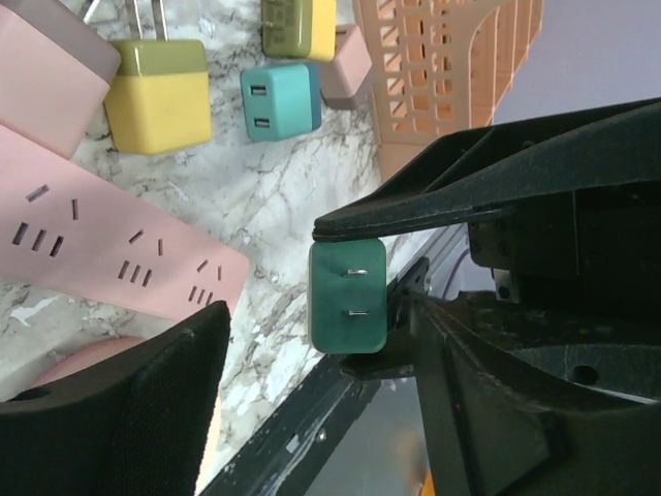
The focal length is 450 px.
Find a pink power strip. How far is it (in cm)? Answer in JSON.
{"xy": [9, 214], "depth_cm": 14.1}
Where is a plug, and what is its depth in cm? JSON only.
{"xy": [22, 64], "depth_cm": 13.7}
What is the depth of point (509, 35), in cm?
46.0
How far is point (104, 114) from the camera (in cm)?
18.9
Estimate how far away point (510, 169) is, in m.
0.136
